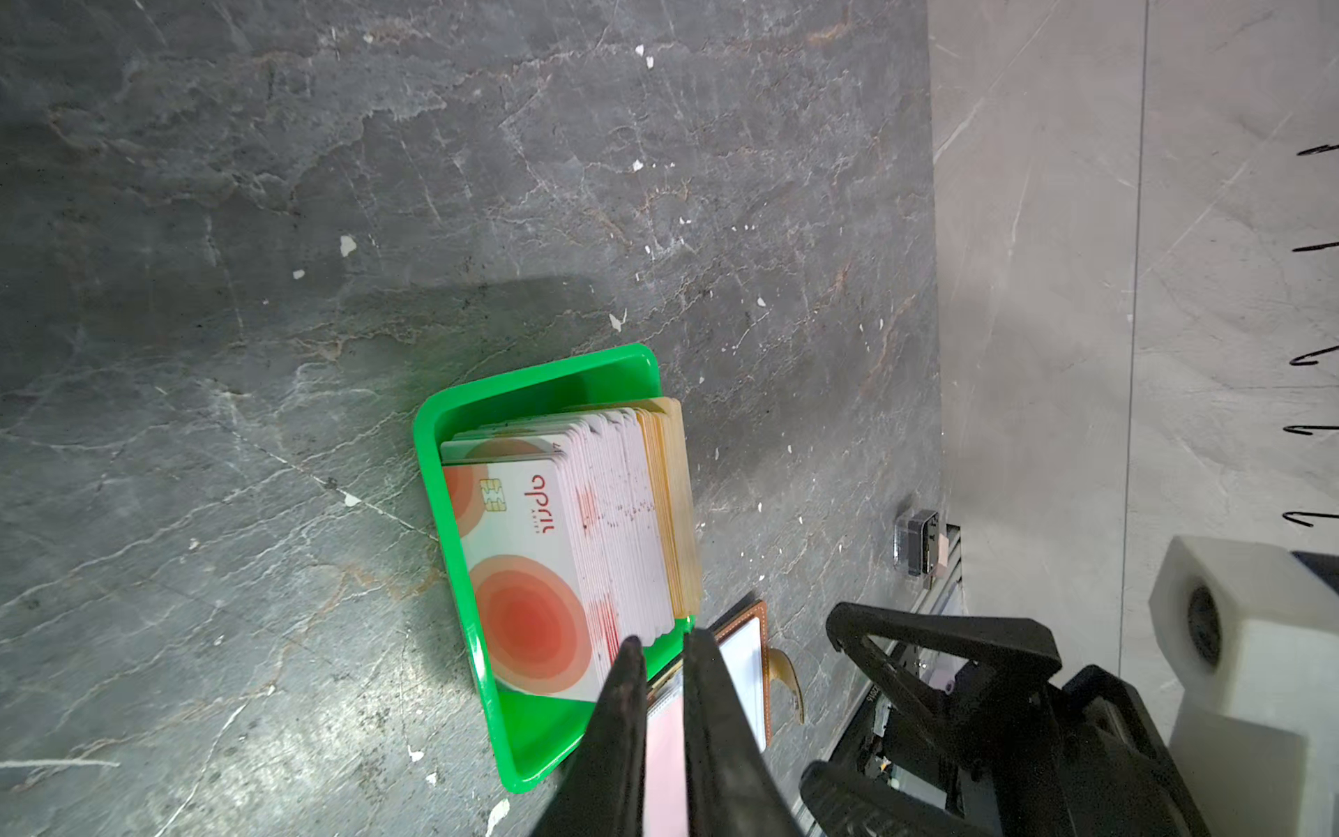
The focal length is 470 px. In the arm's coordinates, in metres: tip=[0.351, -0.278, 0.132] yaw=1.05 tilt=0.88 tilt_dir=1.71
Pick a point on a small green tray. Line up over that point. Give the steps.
Small green tray: at (537, 727)
Spot straight below the gripper: (465, 556)
Gap right in the picture ≈ 0.024 m
Gap up in the picture ≈ -0.062 m
Picture right, in the arm's axes = (cos(yaw), sin(yaw)) = (cos(1.05), sin(1.05)) = (0.498, 0.867)
Picture up, in the arm's axes = (-sin(yaw), cos(yaw)) = (-0.867, 0.498)
Move = gap right × picture right + gap up × picture up = 0.024 × (0.498, 0.867) + (-0.062) × (-0.867, 0.498) = (0.066, -0.010) m
Target = tip + move = (0.351, -0.278) + (0.066, -0.010) = (0.417, -0.288) m
Distance to move = √(0.066² + (-0.010)²) = 0.067 m
Lined up before the move (within 0.02 m)? 0.067 ≥ 0.02, so no
